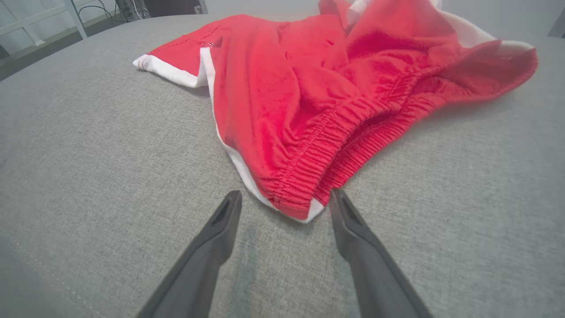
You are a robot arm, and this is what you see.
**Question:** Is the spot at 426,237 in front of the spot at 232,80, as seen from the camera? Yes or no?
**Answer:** yes

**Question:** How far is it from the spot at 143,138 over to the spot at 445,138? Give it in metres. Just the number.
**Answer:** 0.217

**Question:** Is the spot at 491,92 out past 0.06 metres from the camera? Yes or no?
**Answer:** yes

